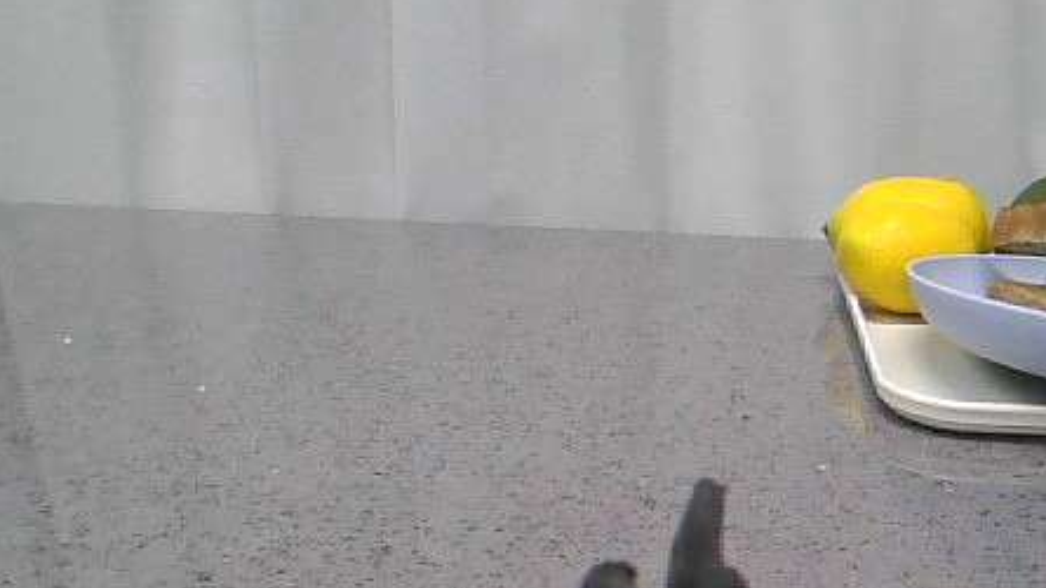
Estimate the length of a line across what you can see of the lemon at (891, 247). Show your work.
Physical size ≈ 5.8 cm
Edges: (852, 288), (931, 208)
Size in the image = √((931 − 852)² + (288 − 208)²) = 112 px
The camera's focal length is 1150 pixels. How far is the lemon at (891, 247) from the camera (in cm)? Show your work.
Depth = focal length × physical size / size in the image = 1150 × 5.8 / 112 = 59.6 cm
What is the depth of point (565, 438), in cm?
43.4
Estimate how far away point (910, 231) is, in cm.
57.4
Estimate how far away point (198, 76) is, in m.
0.760
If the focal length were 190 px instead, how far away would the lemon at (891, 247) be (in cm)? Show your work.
Depth = focal length × physical size / size in the image = 190 × 5.8 / 112 = 9.8 cm
